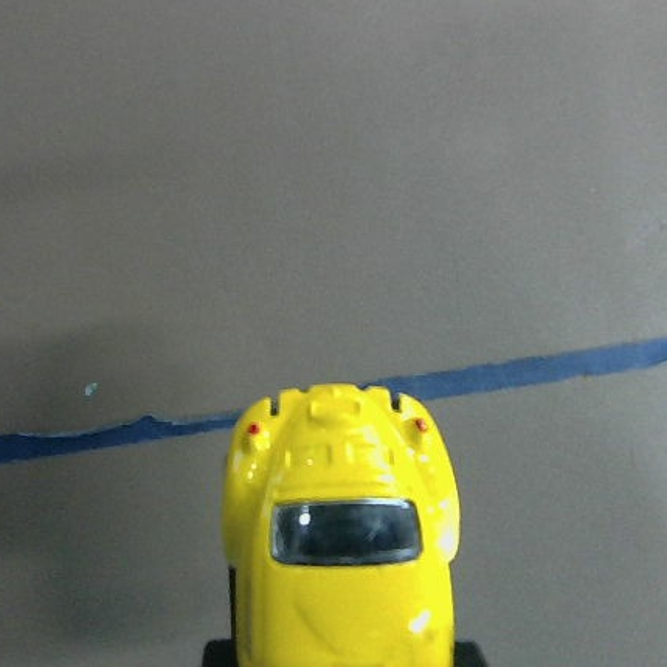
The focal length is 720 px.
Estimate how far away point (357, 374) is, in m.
0.26
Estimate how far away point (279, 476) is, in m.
0.14
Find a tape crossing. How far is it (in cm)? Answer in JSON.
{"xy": [639, 355], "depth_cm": 26.4}
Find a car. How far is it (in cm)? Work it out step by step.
Pixel: (340, 508)
Edge pixels: (222, 525), (458, 525)
Size in the image = 458 - 222 = 236 px
Real size ~ 4.7 cm
Depth = focal length * real size / size in the image = 720 * 4.7 / 236 = 14.3 cm
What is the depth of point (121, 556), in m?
0.26
